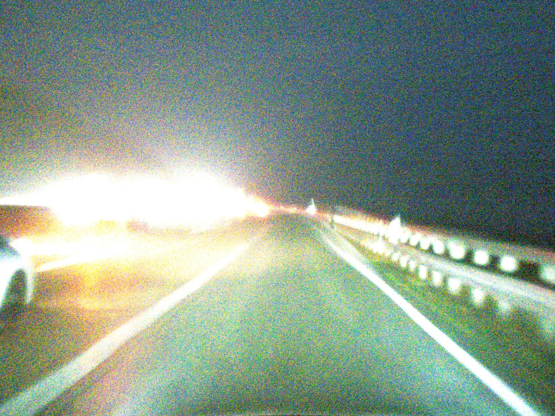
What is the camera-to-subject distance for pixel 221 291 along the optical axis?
9.89 metres

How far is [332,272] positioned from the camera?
43.1 feet

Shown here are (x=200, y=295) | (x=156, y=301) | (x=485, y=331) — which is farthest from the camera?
(x=200, y=295)

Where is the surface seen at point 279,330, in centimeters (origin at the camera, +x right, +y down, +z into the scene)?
(3, 145, 694)

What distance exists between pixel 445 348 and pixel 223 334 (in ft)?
8.56

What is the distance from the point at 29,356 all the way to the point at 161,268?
25.6 feet

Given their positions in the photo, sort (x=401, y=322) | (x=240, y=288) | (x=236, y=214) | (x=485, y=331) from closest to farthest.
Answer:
(x=485, y=331), (x=401, y=322), (x=240, y=288), (x=236, y=214)

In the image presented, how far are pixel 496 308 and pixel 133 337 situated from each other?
5626 millimetres

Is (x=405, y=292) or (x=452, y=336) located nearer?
(x=452, y=336)

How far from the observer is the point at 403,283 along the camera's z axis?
12093 millimetres

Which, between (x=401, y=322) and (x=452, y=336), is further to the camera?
(x=401, y=322)

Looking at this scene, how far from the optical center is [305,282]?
37.7 ft

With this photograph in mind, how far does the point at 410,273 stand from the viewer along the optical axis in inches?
537

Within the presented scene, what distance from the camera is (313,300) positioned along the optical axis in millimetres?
9390

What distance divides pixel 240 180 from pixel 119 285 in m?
68.1

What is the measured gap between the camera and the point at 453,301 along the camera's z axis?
9957 mm

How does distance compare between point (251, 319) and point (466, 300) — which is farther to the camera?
point (466, 300)

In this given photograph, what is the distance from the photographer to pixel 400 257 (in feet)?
57.0

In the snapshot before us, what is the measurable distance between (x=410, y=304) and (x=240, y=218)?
69.7 metres

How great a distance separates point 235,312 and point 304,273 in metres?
5.21

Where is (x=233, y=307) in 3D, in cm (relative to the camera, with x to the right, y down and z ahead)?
(-66, 141, 837)

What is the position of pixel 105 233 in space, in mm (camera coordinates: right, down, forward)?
(-7476, 1074, 24511)

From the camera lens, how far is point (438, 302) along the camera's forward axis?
9677mm
